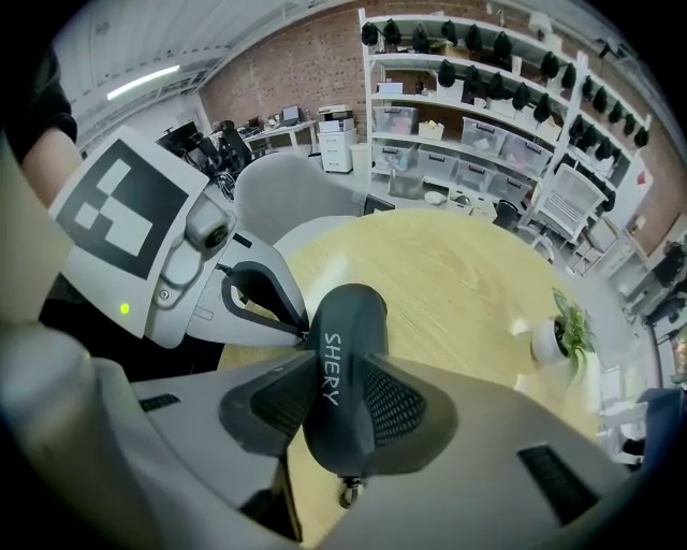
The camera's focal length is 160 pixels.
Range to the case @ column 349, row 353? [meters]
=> 0.105 m
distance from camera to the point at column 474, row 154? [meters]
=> 1.112 m
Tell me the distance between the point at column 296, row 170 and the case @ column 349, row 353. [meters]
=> 0.604 m
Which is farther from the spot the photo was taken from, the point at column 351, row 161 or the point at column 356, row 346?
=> the point at column 351, row 161
